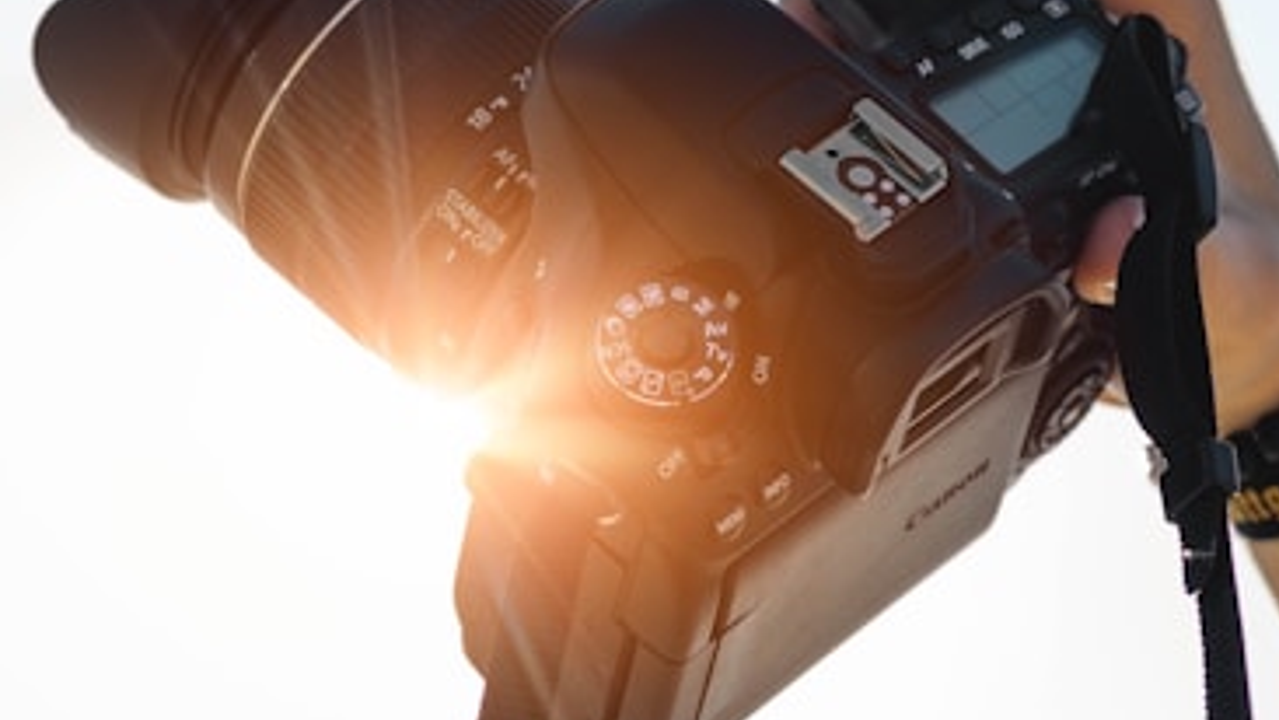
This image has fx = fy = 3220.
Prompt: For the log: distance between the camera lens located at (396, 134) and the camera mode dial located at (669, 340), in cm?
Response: 11.1 centimetres or so.

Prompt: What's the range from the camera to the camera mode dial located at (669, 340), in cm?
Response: I'd estimate 44.2 centimetres.

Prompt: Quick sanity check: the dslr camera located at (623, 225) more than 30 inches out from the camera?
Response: No

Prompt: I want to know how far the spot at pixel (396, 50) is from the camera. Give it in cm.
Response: Roughly 54.3 centimetres.

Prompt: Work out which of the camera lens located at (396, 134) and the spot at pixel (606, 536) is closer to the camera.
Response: The spot at pixel (606, 536) is nearer the lens.

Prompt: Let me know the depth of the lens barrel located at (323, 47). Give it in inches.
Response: 21.7 inches.

